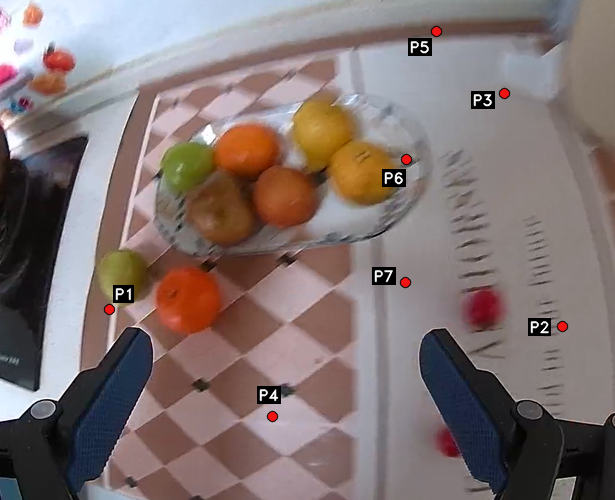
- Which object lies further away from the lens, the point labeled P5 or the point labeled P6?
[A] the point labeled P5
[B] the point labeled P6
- [A] the point labeled P5
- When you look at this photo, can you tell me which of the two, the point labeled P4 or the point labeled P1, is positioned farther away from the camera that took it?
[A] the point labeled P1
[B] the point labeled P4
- [A] the point labeled P1
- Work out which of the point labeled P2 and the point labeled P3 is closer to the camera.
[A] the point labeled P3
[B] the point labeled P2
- [B] the point labeled P2
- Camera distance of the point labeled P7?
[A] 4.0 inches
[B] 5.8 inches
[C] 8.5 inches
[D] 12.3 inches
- [D] 12.3 inches
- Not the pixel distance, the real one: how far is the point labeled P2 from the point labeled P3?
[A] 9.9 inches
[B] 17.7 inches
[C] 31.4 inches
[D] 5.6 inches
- [A] 9.9 inches
